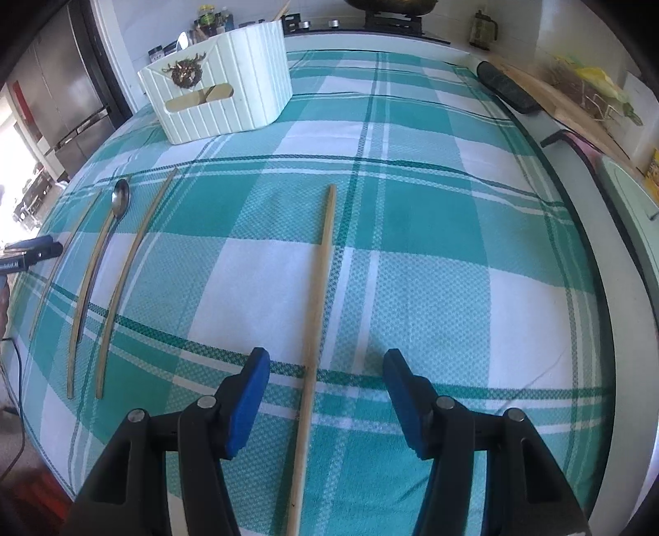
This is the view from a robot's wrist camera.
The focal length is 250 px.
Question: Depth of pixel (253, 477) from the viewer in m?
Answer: 0.098

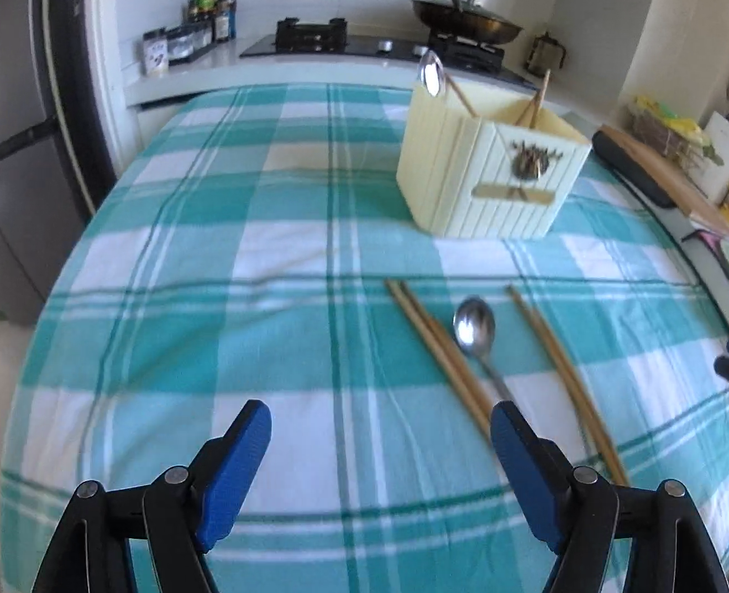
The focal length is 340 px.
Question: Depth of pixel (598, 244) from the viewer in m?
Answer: 0.358

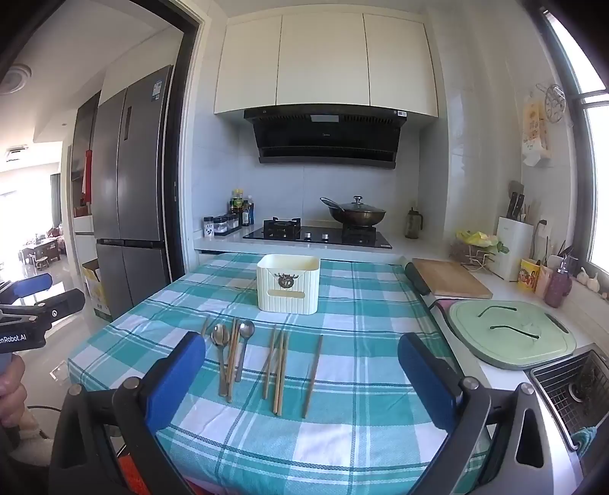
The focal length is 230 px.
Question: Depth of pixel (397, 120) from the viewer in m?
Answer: 0.989

